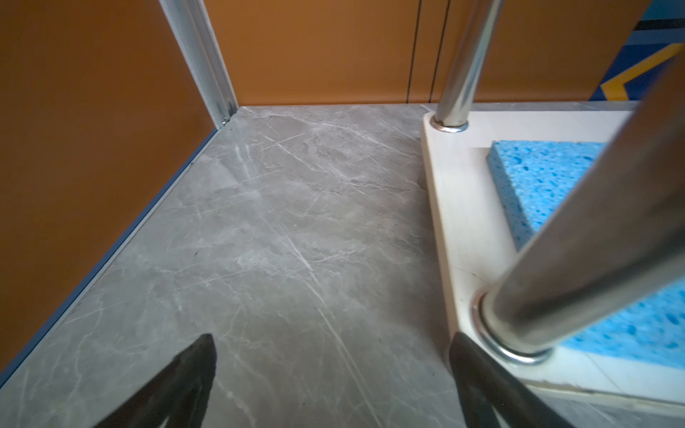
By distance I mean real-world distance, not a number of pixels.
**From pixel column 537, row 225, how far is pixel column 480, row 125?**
Close to 117 mm.

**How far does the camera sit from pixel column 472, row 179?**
It's roughly 159 mm from the lens.

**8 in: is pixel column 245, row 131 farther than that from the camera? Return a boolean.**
True

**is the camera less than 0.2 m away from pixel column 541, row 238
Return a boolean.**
True

